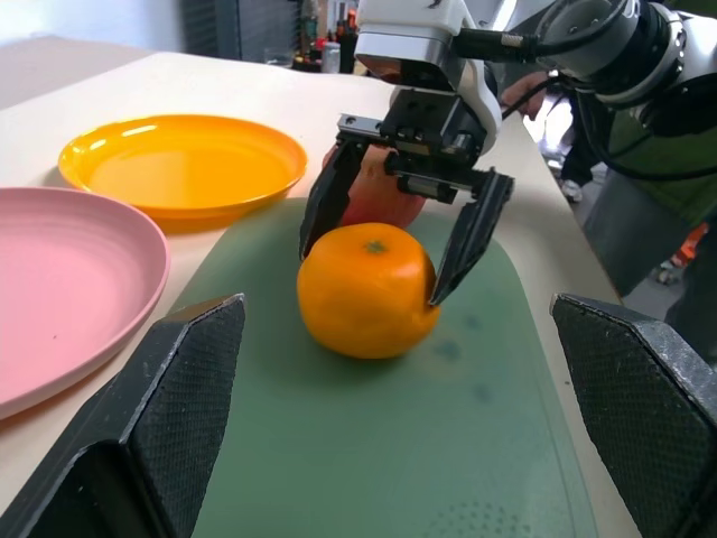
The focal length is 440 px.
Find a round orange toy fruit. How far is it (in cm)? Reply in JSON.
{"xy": [366, 275], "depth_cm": 20.1}
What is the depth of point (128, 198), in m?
0.34
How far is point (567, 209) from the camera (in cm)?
41.6
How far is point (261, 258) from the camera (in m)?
0.29
